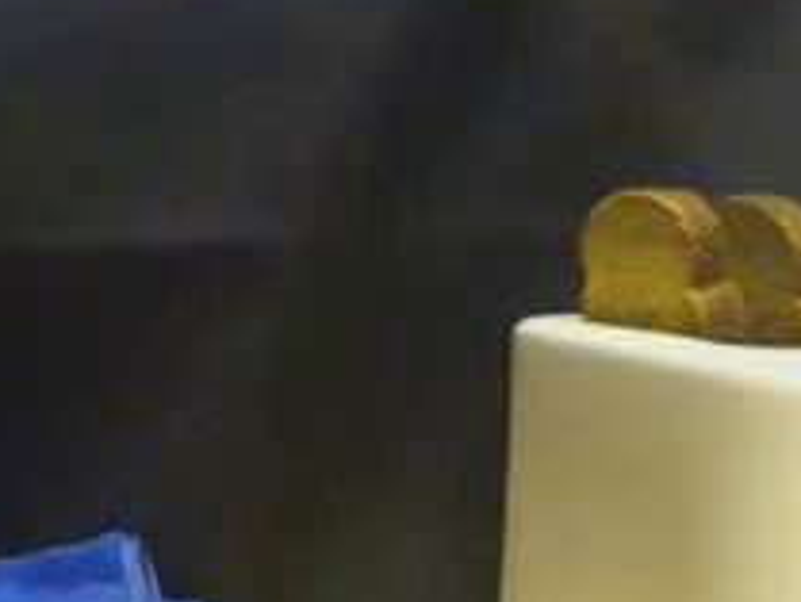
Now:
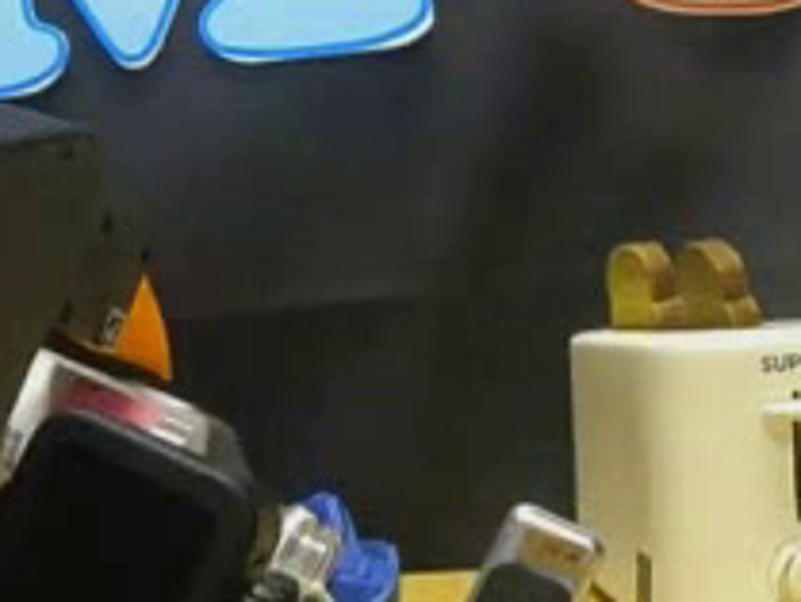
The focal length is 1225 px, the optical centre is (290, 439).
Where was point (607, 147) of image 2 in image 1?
[565, 50]
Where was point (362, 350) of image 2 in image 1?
[194, 321]
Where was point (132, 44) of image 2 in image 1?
out of view
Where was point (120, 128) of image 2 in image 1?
out of view
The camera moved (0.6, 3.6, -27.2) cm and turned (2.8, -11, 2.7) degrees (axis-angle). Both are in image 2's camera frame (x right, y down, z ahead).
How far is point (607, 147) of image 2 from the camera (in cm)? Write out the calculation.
Match in image 1: (565, 50)
Lens distortion: too large to triangulate
Depth by eye ≈ 75.6 cm
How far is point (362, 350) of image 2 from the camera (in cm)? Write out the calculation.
Match in image 1: (194, 321)
Lens distortion: too large to triangulate
Depth by eye ≈ 78.1 cm
